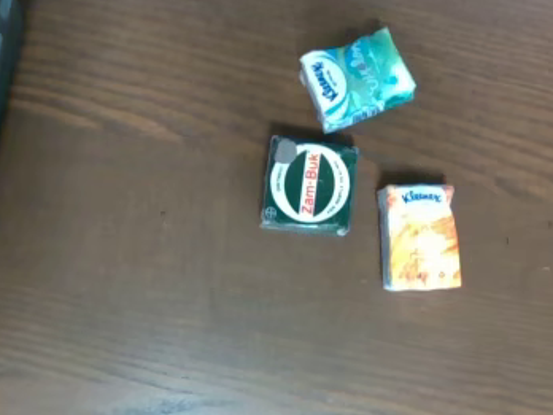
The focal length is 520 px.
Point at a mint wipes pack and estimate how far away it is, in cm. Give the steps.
Pixel: (355, 77)
Edge pixels: (312, 96), (401, 59)
Apparent span = √((401 - 312)² + (96 - 59)²) = 96 px
Actual span ≈ 6.9 cm
Depth = focal length × actual span / apparent span = 520 × 6.9 / 96 = 37.4 cm
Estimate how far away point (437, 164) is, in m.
0.40
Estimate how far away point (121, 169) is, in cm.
37.3
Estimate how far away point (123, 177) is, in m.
0.37
